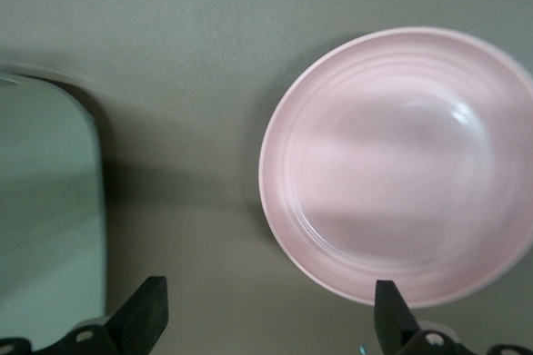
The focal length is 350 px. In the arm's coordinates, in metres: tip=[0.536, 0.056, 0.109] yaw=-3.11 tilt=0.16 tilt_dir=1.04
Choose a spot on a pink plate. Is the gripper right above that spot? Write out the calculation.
Pink plate: at (411, 165)
Spot straight below the gripper: (292, 214)
Error right in the image: about 0.088 m
Error up in the image: about 0.038 m
Image right, in the arm's axes = (cos(yaw), sin(yaw)) = (cos(-3.11), sin(-3.11)) = (-1.000, -0.032)
Image up, in the arm's axes = (-sin(yaw), cos(yaw)) = (0.032, -1.000)
Move = error right * image right + error up * image up = 0.088 * (-1.000, -0.032) + 0.038 * (0.032, -1.000) = (-0.087, -0.041) m
Target = tip + move = (0.536, 0.056) + (-0.087, -0.041) = (0.449, 0.015) m
Distance to move = sqrt((-0.087)^2 + (-0.041)^2) = 0.096 m
Lined up (within 0.02 m)? 0.096 >= 0.02, so no
